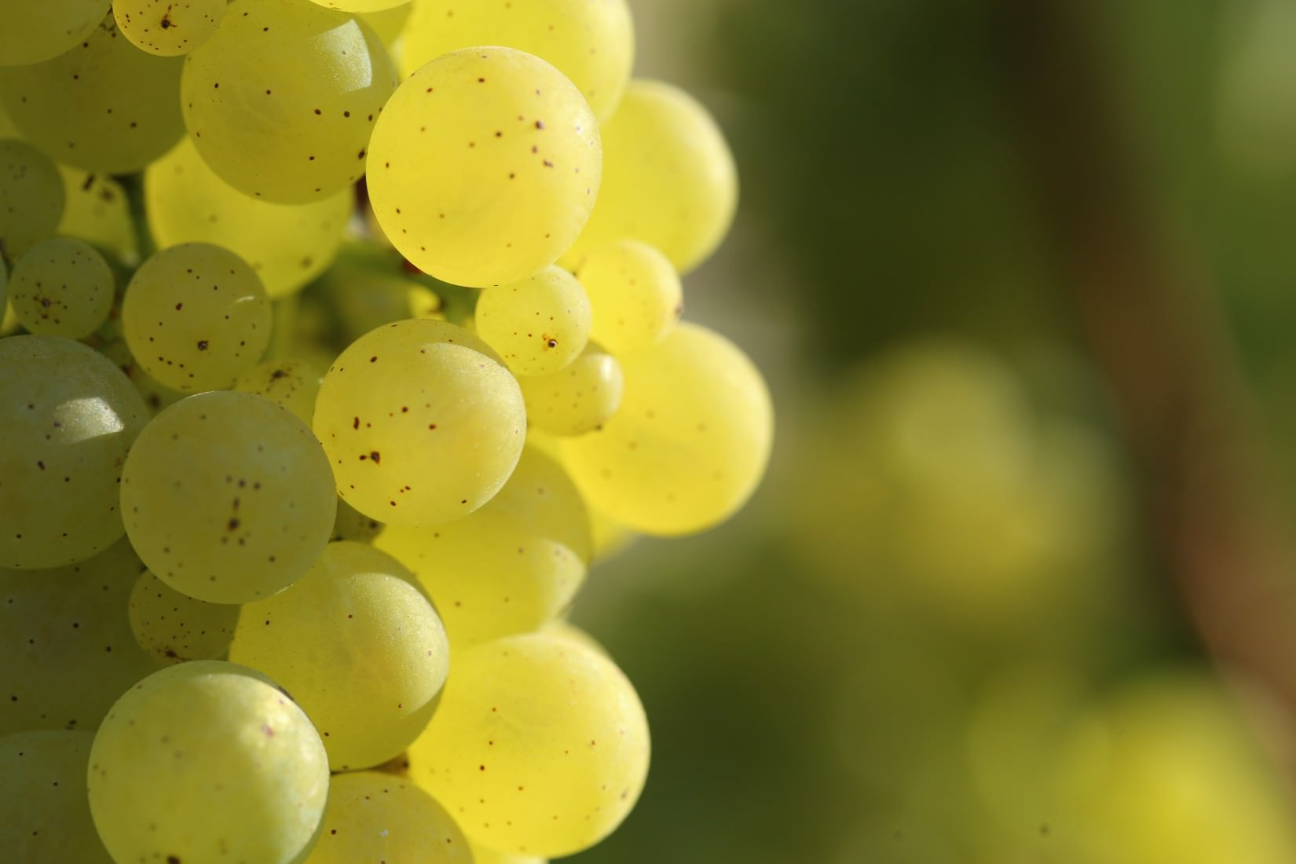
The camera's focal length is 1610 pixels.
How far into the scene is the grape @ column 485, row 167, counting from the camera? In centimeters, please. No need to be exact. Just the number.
10
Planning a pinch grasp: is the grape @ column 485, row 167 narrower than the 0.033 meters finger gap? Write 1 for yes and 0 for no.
1
